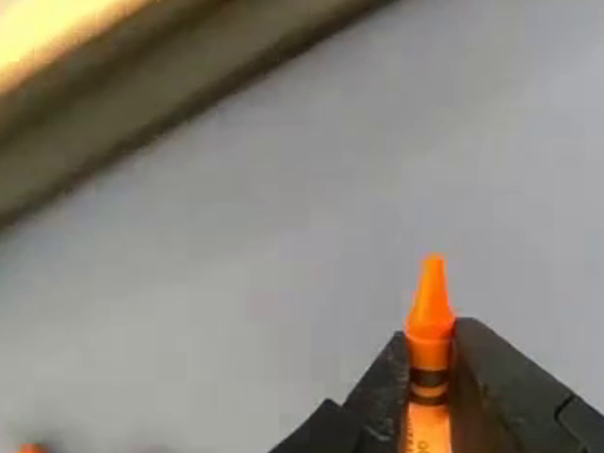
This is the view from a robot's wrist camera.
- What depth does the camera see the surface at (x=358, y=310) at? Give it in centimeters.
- 13.4 centimeters
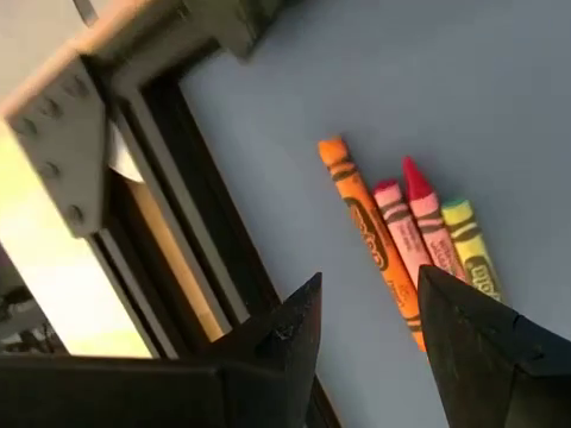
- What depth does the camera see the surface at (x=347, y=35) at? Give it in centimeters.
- 12.1 centimeters
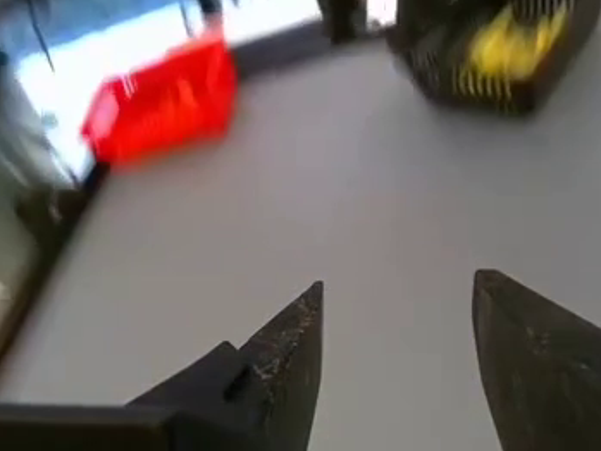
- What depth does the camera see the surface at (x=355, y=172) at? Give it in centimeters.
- 42.2 centimeters
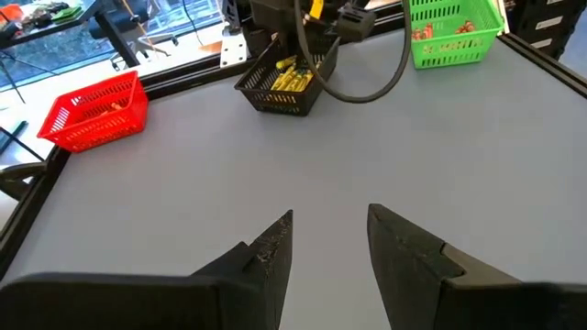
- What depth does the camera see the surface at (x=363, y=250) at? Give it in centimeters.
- 27.9 centimeters
